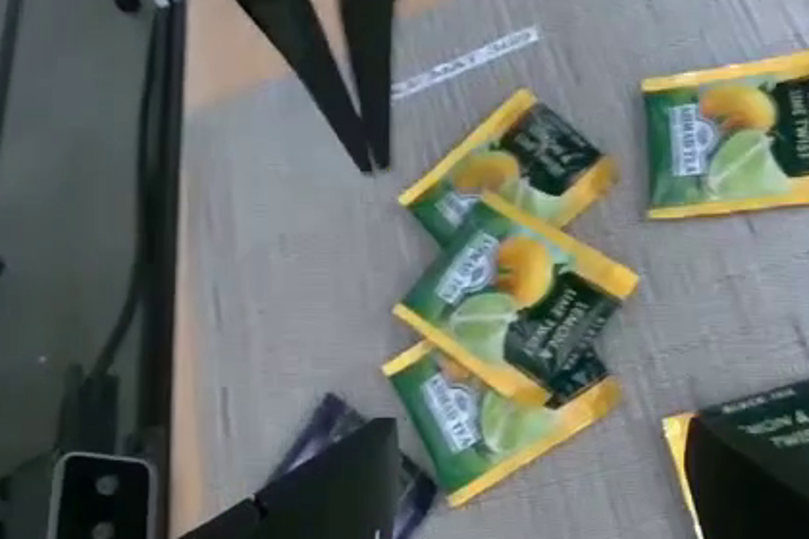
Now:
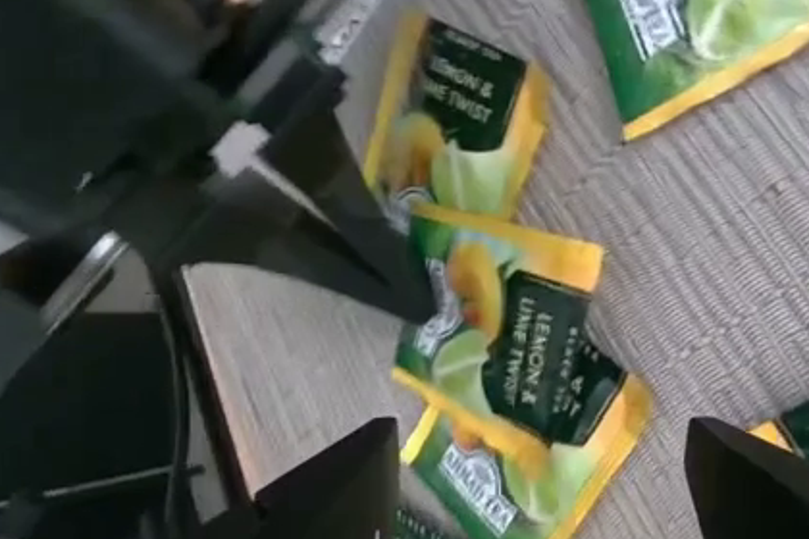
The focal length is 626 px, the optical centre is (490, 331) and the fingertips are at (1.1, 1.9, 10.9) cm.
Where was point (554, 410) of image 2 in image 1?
[565, 367]
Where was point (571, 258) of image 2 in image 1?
[614, 275]
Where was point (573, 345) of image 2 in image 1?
[594, 329]
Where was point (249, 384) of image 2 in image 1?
[218, 272]
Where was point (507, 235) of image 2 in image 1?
[565, 245]
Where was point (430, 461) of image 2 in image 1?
[413, 379]
